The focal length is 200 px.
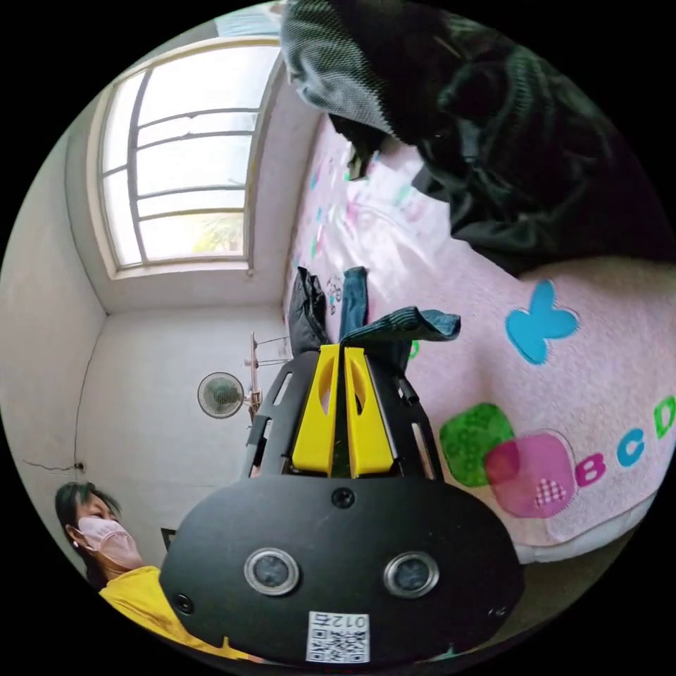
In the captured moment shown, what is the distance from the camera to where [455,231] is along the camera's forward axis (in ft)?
0.834

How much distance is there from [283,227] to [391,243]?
6.196ft

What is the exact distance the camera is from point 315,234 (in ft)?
3.780

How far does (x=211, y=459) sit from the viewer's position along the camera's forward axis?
1488 millimetres

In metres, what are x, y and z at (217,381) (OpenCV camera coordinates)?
(-0.705, 0.214, 1.015)

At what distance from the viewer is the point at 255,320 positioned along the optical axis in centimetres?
262.6

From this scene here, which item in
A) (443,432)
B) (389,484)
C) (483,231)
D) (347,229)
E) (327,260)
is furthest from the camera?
(327,260)

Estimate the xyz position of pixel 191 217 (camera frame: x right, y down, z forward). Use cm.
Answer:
(-166.4, -143.2, 157.1)

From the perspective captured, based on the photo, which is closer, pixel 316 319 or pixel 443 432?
pixel 443 432

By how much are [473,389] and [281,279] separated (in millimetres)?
2609

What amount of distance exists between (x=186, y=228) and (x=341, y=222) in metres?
2.168

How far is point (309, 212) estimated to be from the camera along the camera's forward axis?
1293 mm

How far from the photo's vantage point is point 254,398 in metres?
1.180

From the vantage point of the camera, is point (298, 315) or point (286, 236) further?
point (286, 236)

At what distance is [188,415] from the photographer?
1.654 m

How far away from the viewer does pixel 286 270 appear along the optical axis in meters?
2.376

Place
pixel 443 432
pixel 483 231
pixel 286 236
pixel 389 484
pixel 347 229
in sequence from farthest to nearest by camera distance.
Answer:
pixel 286 236 → pixel 347 229 → pixel 443 432 → pixel 483 231 → pixel 389 484

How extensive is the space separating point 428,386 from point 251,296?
2.769 meters

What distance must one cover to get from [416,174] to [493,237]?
1.015 ft

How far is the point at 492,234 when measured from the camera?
0.184 meters

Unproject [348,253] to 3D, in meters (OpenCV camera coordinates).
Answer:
(0.036, -0.352, 0.714)

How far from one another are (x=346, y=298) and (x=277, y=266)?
1.957 metres

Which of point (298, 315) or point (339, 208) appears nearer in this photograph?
point (339, 208)
